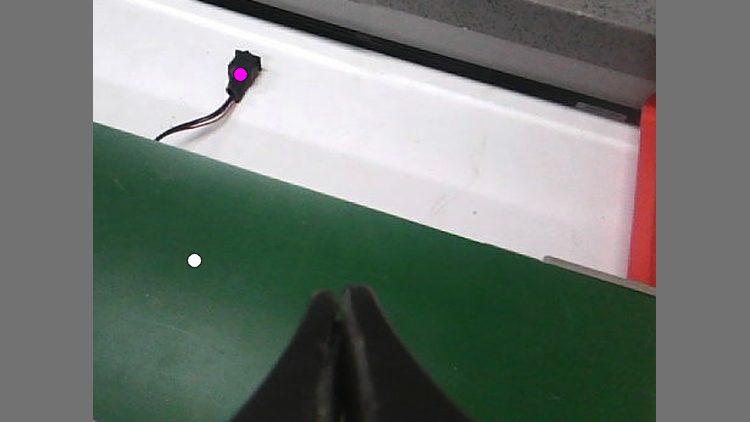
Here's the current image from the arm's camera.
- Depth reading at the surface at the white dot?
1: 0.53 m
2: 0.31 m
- 2: 0.31 m
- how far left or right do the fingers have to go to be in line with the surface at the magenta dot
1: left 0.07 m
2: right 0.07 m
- 1: left 0.07 m
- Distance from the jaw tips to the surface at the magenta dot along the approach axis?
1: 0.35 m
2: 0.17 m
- 1: 0.35 m
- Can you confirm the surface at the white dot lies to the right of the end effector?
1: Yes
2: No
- 2: No
